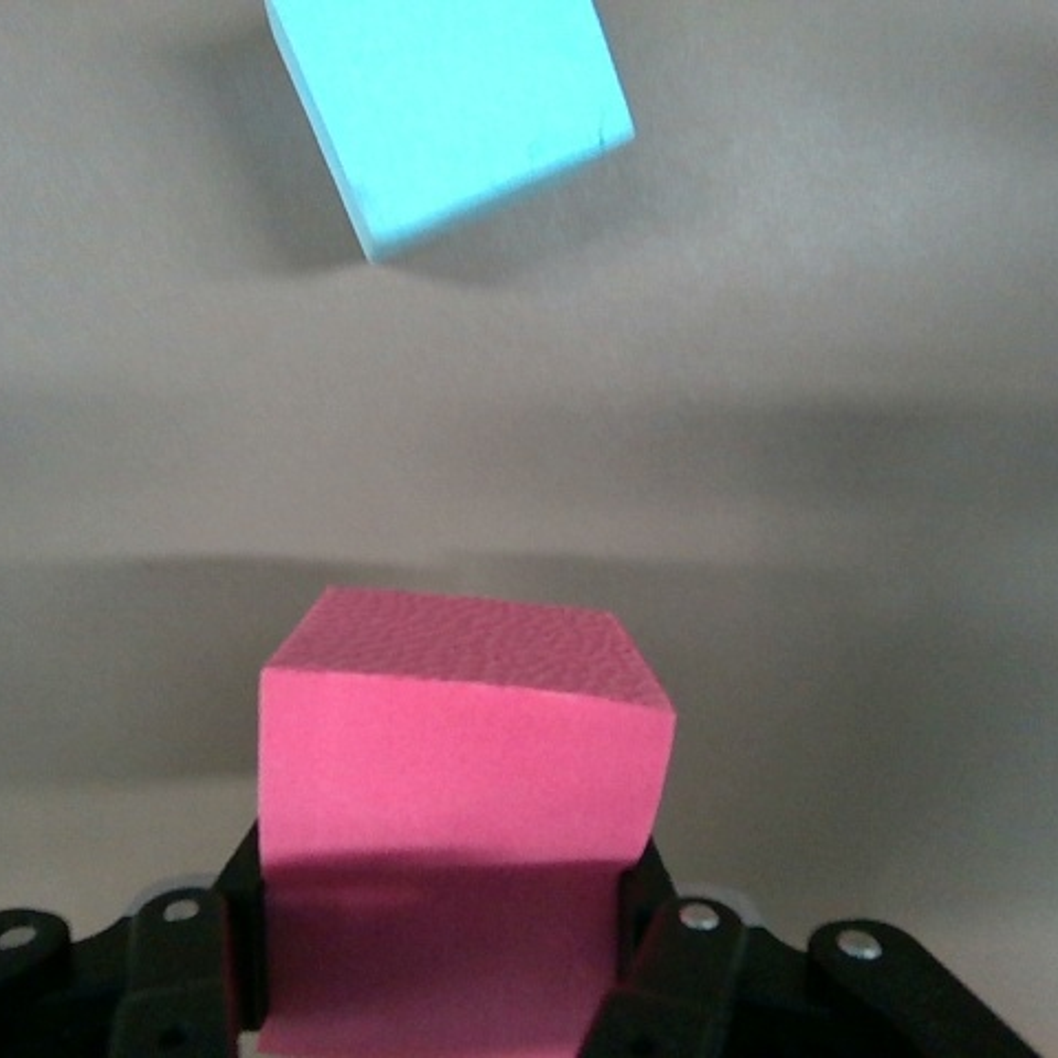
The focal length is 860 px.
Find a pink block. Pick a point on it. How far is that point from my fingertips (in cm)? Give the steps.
Where the fingertips would meet: at (455, 861), depth ≈ 16.4 cm
Pink block: at (466, 750), depth ≈ 11.8 cm
Ahead = object depth − fingertip depth = 11.8 − 16.4 = -4.6 cm
Right of the fingertips ≈ 0.4 cm
Down from the fingertips ≈ -3.3 cm
Distance = √(ahead² + right² + down²) = √((-4.6)² + 0.4² + (-3.3)²) = 5.7 cm
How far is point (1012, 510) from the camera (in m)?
0.281
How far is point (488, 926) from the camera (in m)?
0.124
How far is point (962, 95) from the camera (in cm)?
24.4
